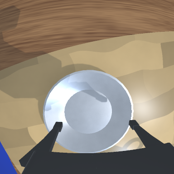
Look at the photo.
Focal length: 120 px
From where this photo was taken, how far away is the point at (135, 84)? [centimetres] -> 20.9 cm
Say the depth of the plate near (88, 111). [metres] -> 0.209 m
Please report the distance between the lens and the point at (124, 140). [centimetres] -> 22.8 cm
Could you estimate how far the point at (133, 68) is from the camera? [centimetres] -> 20.4 cm
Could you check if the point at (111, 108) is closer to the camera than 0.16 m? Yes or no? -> no
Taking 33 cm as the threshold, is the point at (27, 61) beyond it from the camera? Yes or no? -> no
